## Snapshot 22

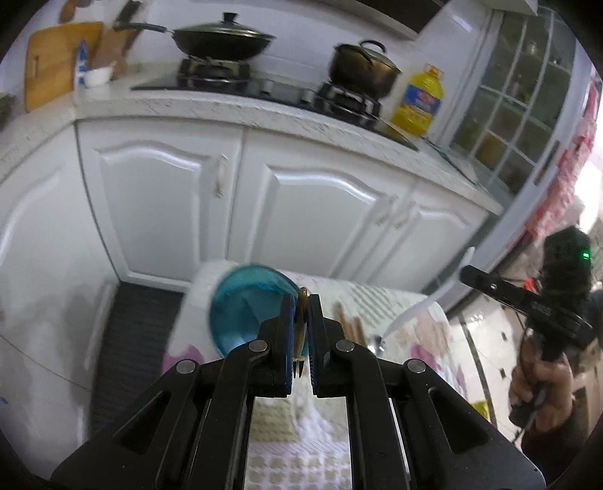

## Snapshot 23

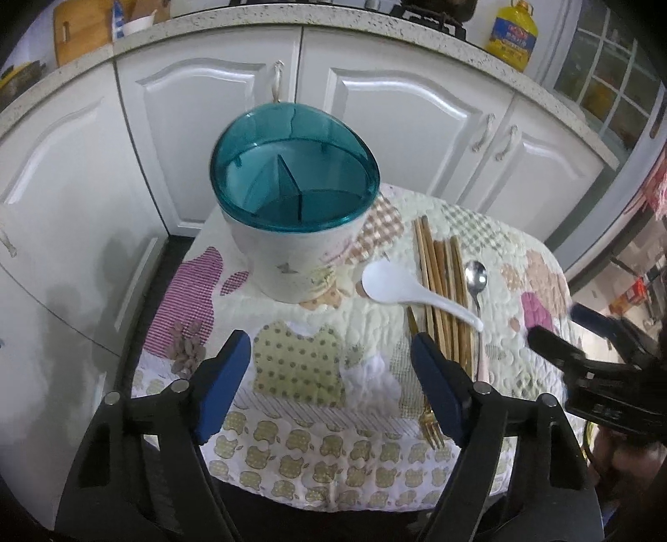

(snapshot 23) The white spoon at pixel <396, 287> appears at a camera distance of 26.8 cm.
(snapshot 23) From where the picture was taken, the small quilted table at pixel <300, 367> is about 20.8 cm away.
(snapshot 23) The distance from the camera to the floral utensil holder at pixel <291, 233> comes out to 14.4 cm.
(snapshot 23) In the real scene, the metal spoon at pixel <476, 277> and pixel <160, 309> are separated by 35.5 cm, point to point.
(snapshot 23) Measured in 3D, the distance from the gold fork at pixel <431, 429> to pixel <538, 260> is 35.0 cm.
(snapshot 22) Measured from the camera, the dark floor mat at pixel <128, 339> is 63.1 cm away.
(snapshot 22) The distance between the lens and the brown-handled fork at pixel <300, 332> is 11.8 cm.
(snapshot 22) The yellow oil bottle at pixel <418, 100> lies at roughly 73.2 cm from the camera.
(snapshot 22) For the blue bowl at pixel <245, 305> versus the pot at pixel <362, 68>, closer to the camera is the blue bowl.
